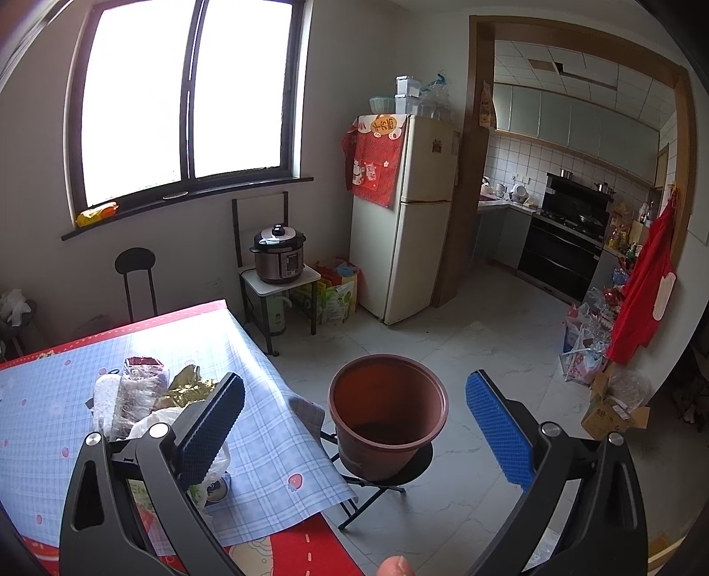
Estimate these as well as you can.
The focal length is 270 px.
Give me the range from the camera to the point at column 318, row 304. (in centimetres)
176.7 centimetres

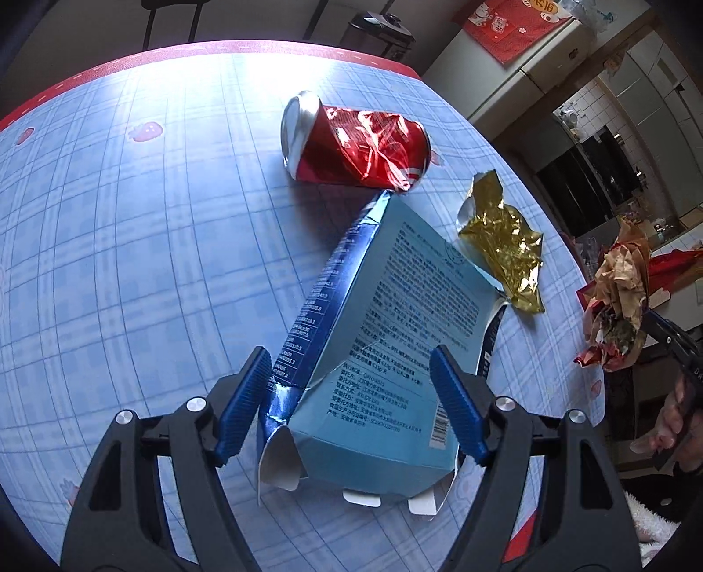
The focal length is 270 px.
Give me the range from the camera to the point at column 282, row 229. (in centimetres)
15.4 centimetres

